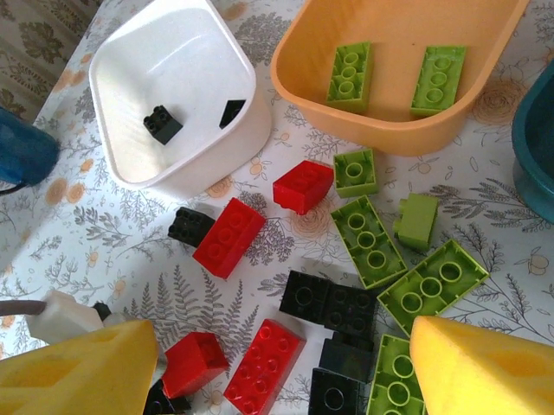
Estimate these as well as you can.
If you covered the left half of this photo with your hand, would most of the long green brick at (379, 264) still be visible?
yes

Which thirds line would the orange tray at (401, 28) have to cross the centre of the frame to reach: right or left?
left

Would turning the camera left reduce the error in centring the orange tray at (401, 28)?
no

